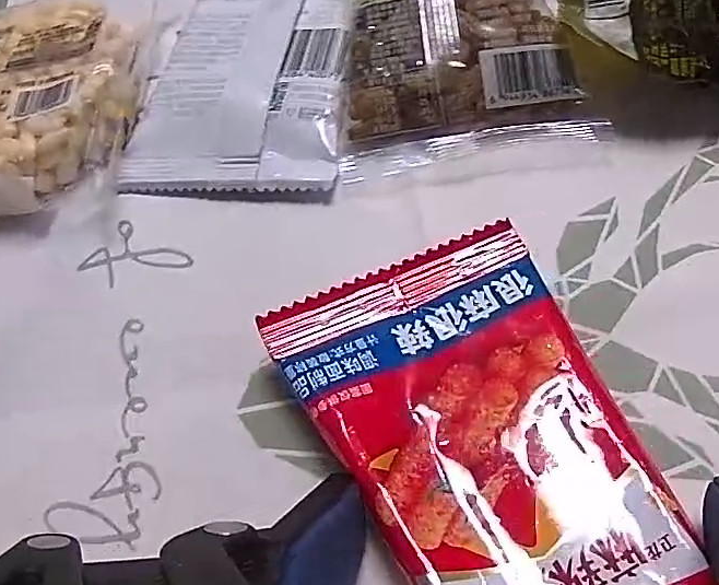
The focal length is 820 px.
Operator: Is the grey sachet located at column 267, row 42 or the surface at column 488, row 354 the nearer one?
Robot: Closer: the surface at column 488, row 354
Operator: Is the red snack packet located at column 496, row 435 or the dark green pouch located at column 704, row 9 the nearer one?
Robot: Closer: the red snack packet
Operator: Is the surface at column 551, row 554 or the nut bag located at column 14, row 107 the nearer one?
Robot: Closer: the surface at column 551, row 554
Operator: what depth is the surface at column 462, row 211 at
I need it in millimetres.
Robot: 201 mm, roughly.
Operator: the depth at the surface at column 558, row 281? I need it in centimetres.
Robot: Somewhere near 18.7 cm.
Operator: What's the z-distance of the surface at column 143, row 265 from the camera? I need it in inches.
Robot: It's roughly 8.1 in from the lens.
